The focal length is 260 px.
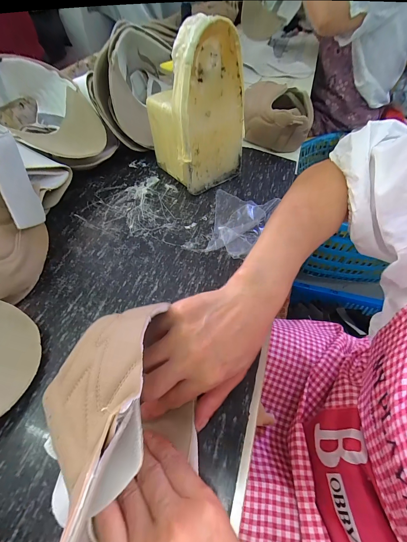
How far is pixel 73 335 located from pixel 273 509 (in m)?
0.289

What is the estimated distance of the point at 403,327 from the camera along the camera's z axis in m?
0.240

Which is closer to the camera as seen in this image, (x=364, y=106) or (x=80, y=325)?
(x=80, y=325)

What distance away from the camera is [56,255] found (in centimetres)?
35.1

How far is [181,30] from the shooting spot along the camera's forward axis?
0.902ft

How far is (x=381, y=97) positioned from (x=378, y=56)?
5.34 inches

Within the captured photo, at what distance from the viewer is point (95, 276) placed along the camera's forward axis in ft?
1.087

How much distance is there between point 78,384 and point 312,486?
0.917 feet

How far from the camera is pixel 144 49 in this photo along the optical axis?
448 millimetres

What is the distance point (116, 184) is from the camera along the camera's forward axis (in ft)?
1.458

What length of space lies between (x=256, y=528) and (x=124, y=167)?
0.539 meters

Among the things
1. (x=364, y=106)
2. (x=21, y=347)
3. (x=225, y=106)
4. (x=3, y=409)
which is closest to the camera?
(x=3, y=409)

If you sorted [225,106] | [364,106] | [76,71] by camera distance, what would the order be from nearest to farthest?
[225,106], [76,71], [364,106]

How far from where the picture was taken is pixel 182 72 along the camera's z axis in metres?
0.297

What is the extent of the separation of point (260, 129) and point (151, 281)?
1.255 feet

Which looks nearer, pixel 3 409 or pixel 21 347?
pixel 3 409

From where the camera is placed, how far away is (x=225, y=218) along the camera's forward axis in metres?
0.396

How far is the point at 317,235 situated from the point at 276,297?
9.5 cm

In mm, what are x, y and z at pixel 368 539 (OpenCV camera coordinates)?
(152, 247, 238)

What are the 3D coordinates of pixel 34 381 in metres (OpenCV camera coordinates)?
(-0.165, 0.107, 0.252)

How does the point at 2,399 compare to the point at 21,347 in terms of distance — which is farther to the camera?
the point at 21,347

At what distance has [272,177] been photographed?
459 millimetres

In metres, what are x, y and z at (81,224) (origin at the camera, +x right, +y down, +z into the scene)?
(-0.182, -0.069, 0.387)
